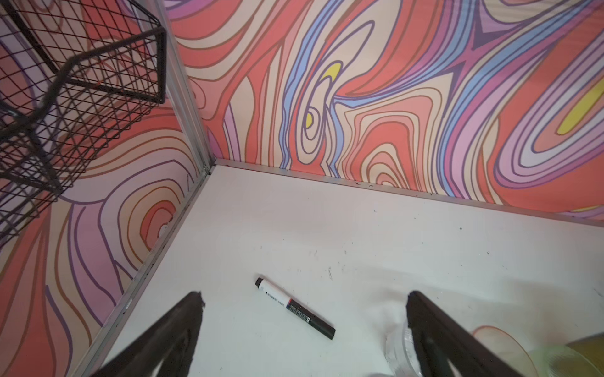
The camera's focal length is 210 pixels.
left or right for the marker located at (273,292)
left
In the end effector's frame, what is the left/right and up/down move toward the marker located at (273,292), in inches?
1.8 left, then 8.4 down
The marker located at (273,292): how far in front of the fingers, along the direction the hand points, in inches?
6.9
